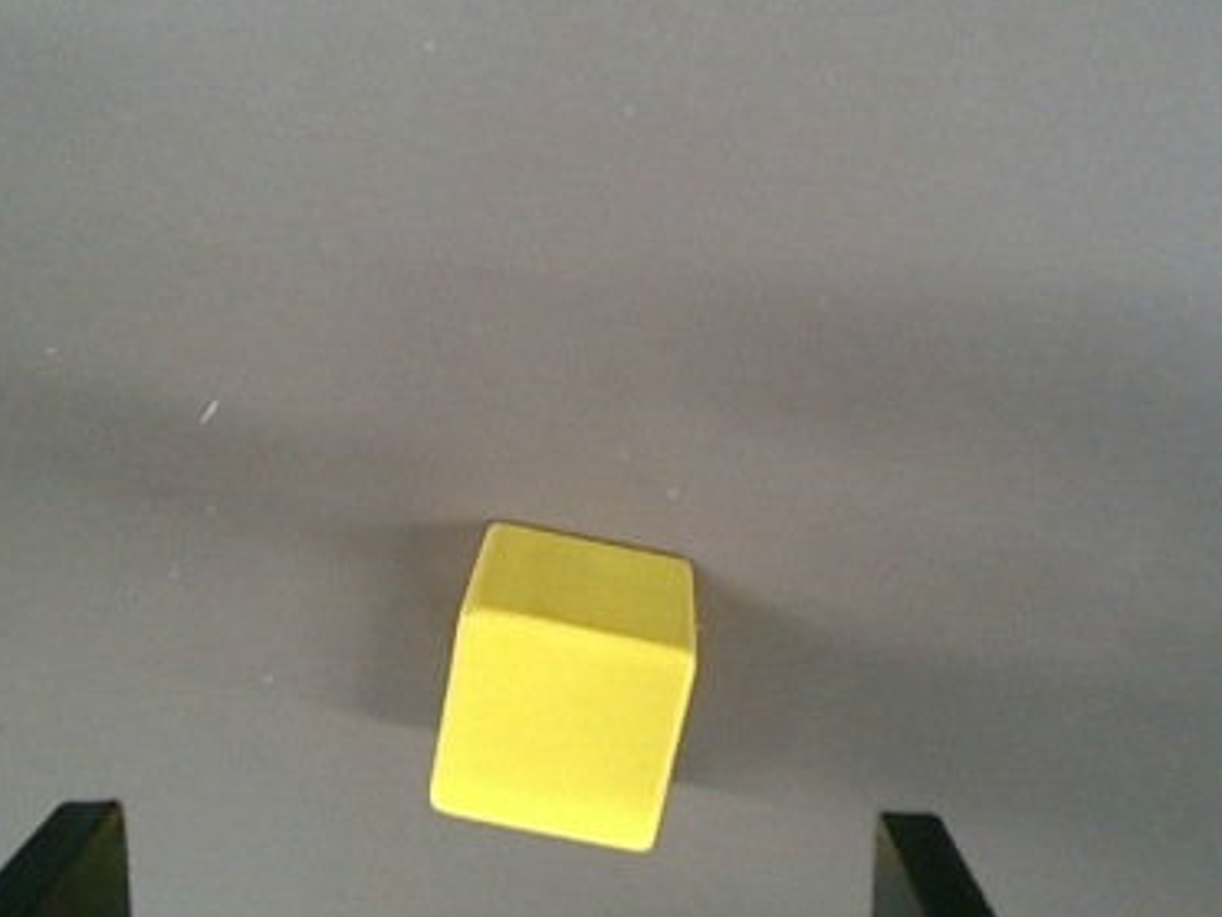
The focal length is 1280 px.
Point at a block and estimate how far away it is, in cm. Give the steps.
Position in the image: (563, 688)
Opposite edges: (539, 832), (598, 539)
Apparent size = sqrt((598 - 539)^2 + (832 - 539)^2) = 299 px
Real size ≈ 6.7 cm
Depth = focal length * real size / apparent size = 1280 * 6.7 / 299 = 28.7 cm
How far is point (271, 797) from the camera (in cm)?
33.1
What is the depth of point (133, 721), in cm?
32.6
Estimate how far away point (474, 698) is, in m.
0.264
